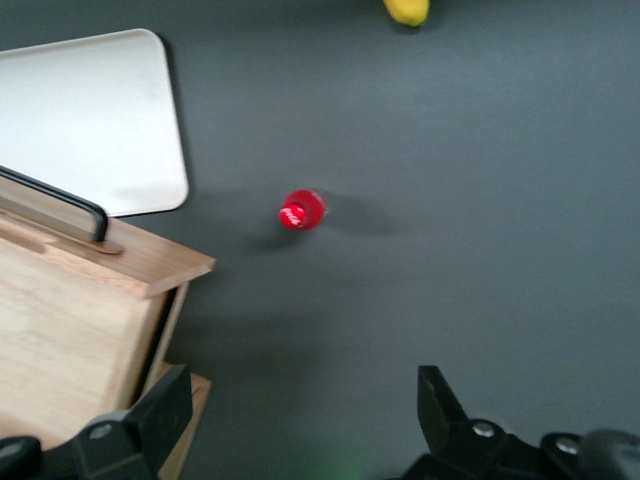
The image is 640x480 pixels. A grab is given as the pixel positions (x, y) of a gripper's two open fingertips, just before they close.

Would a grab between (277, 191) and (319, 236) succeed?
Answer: Yes

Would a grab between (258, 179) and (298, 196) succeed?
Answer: No

